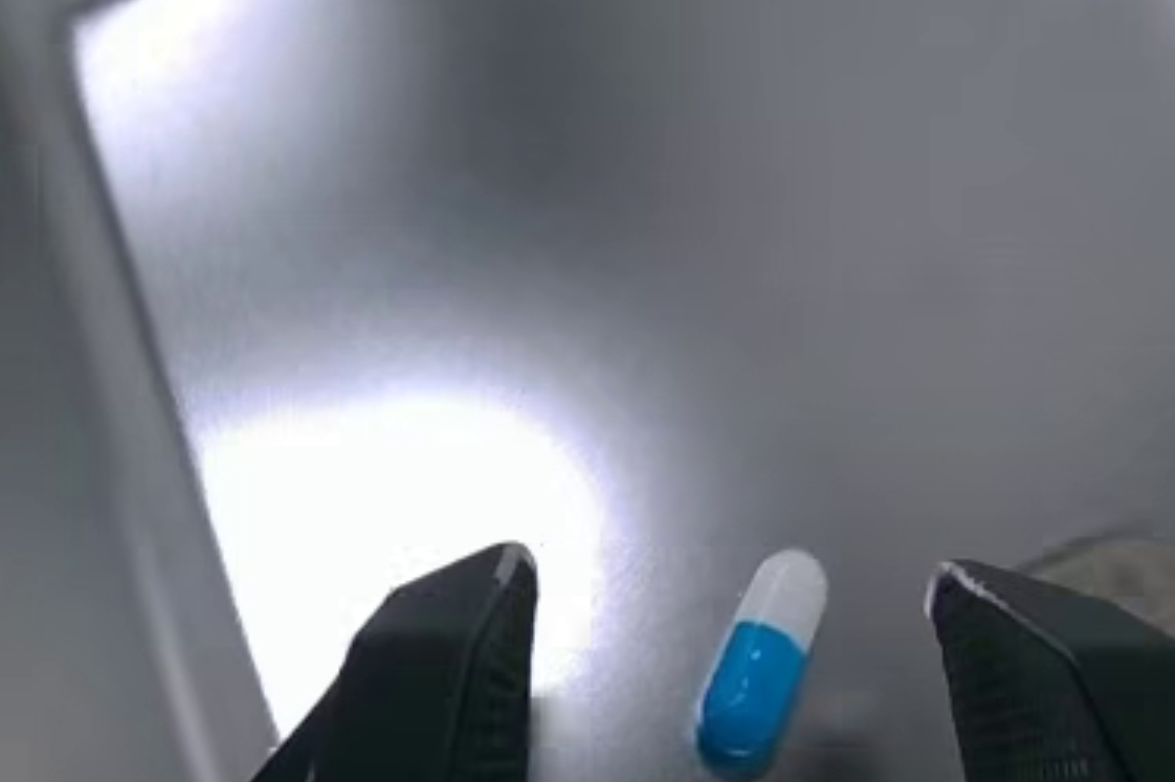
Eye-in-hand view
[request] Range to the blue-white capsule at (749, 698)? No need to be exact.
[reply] Relative to the camera, the blue-white capsule at (749, 698) sits at a depth of 0.12 m.
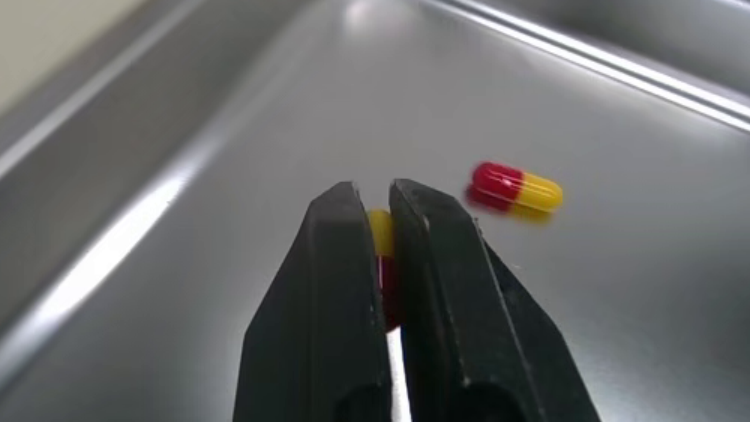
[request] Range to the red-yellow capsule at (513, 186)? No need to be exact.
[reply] Relative to the camera, the red-yellow capsule at (513, 186) sits at a depth of 0.13 m.
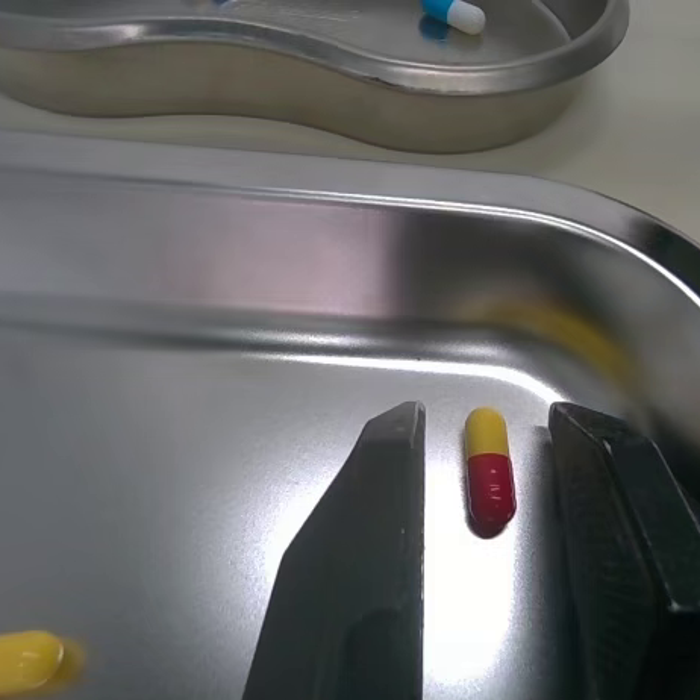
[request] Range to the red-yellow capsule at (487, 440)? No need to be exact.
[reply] Relative to the camera, the red-yellow capsule at (487, 440) sits at a depth of 0.10 m.
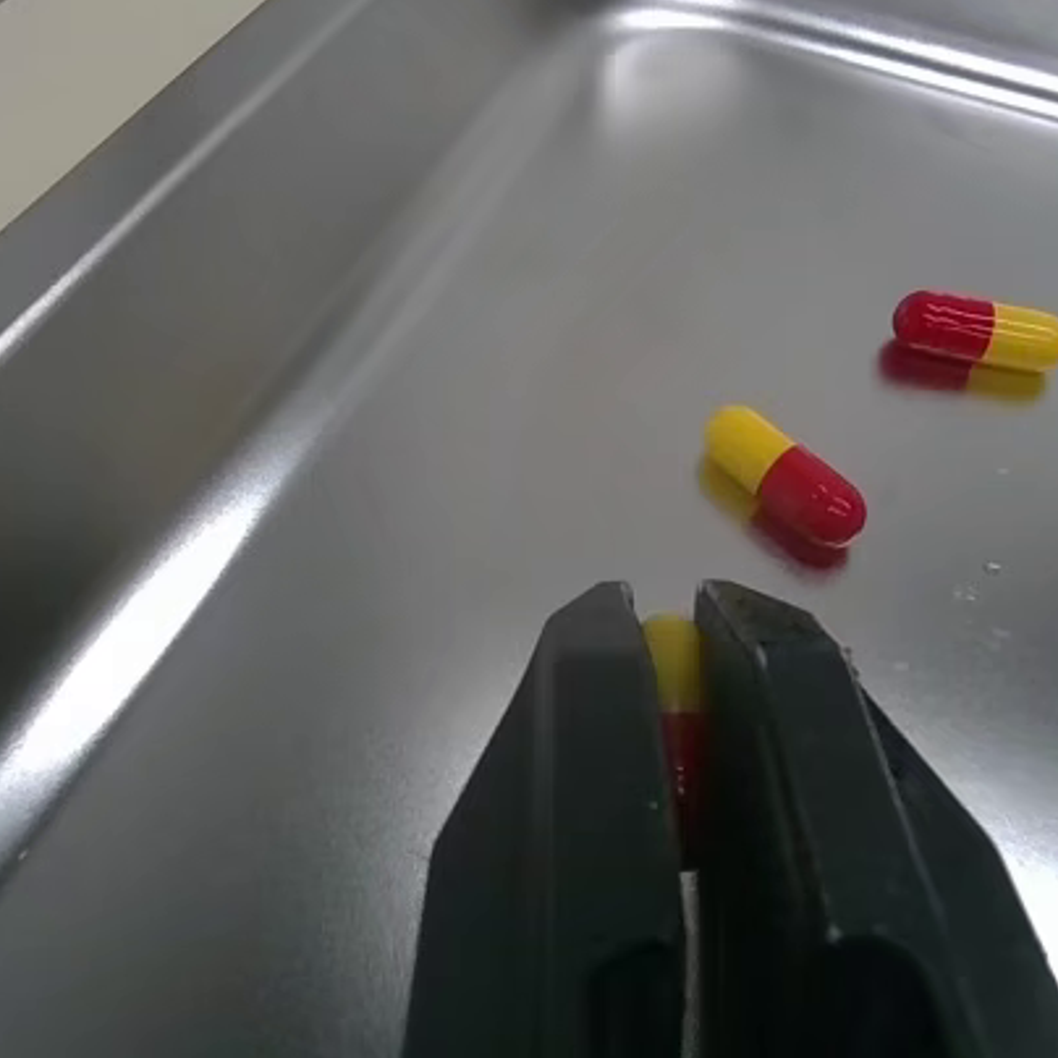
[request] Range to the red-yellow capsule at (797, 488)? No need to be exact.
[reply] Relative to the camera, the red-yellow capsule at (797, 488) sits at a depth of 0.11 m.
